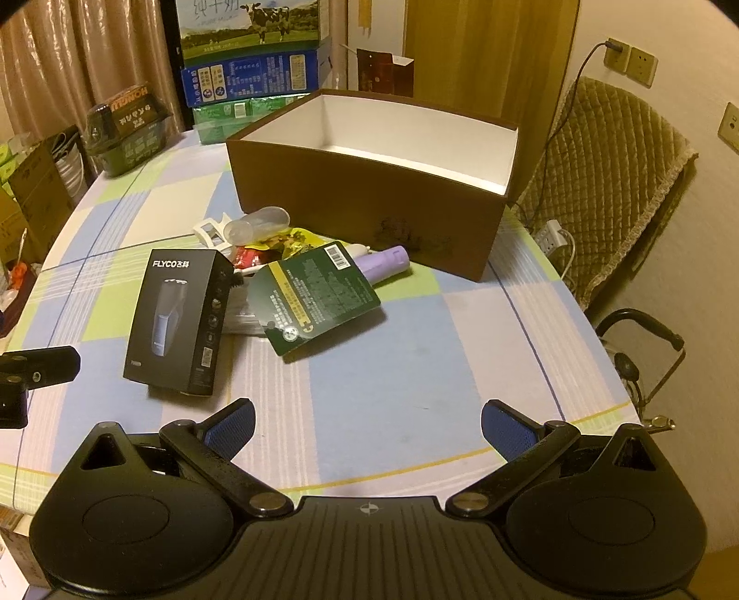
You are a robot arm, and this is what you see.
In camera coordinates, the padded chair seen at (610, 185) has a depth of 61.2 centimeters.
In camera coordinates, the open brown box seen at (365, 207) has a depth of 36.0 centimeters.
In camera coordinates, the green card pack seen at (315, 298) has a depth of 31.1 centimeters.
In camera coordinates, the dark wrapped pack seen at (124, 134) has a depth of 49.7 centimeters.
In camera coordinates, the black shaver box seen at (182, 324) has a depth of 24.8 centimeters.
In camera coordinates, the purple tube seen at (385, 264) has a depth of 36.0 centimeters.
